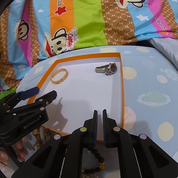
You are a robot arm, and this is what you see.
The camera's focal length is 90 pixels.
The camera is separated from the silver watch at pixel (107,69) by 19.1 cm.
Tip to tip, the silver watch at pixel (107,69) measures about 5.2 cm.
